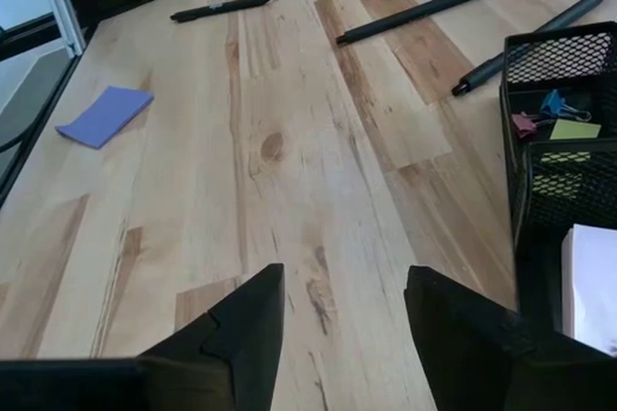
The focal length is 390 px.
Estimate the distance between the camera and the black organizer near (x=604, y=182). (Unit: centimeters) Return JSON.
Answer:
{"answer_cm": 14.4}
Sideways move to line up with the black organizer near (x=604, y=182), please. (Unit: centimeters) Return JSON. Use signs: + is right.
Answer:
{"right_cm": 9.9}
